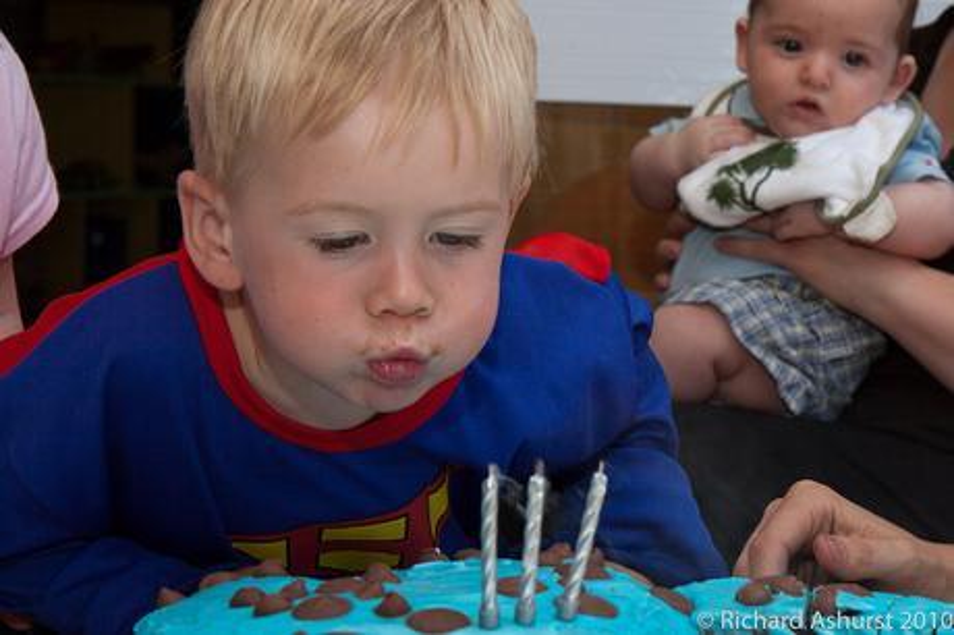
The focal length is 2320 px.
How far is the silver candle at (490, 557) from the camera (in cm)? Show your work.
Endpoints: (490, 464), (488, 629)
Actual span ~ 5.5 cm
Span in pixels = sqrt((490 - 488)**2 + (629 - 464)**2) = 165 px
Distance = focal length * actual span / span in pixels = 2320 * 5.5 / 165 = 77.3 cm
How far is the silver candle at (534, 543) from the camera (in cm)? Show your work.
Endpoints: (539, 460), (524, 625)
Actual span ~ 5.5 cm
Span in pixels = sqrt((539 - 524)**2 + (625 - 460)**2) = 166 px
Distance = focal length * actual span / span in pixels = 2320 * 5.5 / 166 = 76.9 cm
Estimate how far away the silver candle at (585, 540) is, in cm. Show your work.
Endpoints: (604, 463), (563, 620)
Actual span ~ 5.4 cm
Span in pixels = sqrt((604 - 563)**2 + (620 - 463)**2) = 162 px
Distance = focal length * actual span / span in pixels = 2320 * 5.4 / 162 = 77.3 cm
